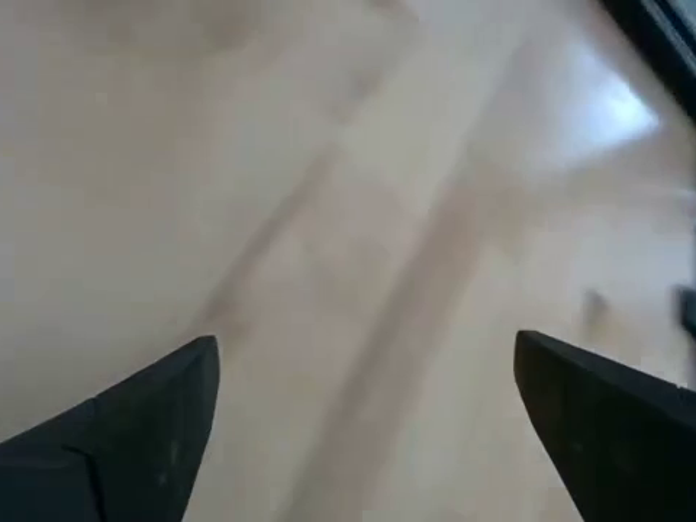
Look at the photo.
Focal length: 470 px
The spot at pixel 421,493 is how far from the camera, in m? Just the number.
0.145

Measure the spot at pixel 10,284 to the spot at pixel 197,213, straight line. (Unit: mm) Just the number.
49

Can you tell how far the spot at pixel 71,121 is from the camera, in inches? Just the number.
4.7

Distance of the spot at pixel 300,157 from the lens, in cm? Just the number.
15.9

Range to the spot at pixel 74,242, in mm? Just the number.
111

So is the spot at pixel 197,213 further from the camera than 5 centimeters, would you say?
Yep.

